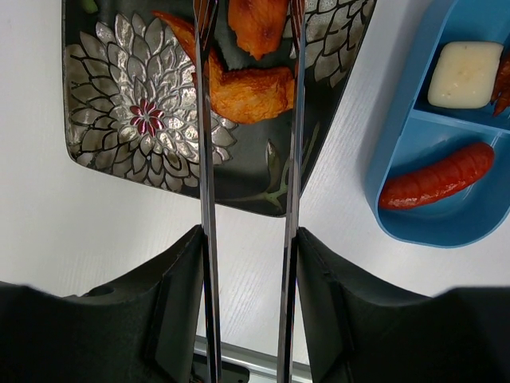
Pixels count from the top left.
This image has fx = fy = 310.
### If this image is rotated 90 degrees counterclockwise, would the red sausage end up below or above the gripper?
above

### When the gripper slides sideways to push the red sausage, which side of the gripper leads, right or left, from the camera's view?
right

